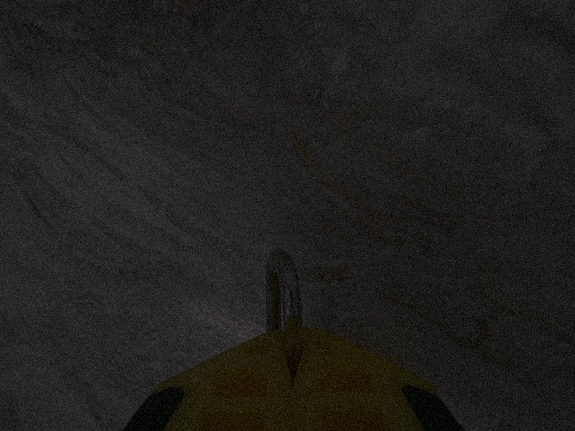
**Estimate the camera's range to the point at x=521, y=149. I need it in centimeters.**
10.0cm

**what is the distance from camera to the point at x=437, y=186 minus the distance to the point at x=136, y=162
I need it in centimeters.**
-3.6cm

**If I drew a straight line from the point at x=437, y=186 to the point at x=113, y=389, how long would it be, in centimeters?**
15.3cm

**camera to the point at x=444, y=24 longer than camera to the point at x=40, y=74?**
no

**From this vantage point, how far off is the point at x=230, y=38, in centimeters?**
12.9cm

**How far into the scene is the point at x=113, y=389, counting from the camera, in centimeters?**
14.9cm

